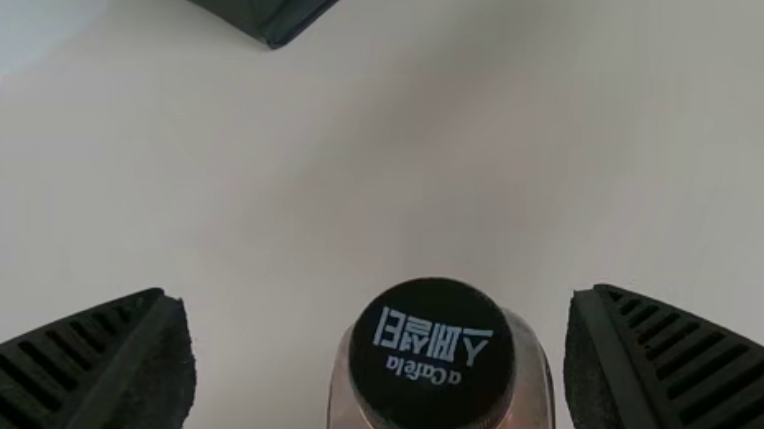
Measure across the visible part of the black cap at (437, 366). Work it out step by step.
Physical size ≈ 3.7 cm
Edge pixels: (350, 366), (513, 366)
Size in the image = 513 − 350 = 163 px
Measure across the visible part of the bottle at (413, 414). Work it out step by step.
Physical size ≈ 6.3 cm
Edge pixels: (329, 414), (552, 414)
Size in the image = 552 − 329 = 223 px
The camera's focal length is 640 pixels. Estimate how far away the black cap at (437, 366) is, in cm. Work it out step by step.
Distance = focal length × physical size ÷ size in the image = 640 × 3.7 ÷ 163 = 14.5 cm
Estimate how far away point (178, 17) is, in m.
0.452
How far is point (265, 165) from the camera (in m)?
0.384
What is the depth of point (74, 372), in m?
0.094
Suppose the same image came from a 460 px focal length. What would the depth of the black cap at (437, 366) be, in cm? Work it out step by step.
Distance = focal length × physical size ÷ size in the image = 460 × 3.7 ÷ 163 = 10.4 cm
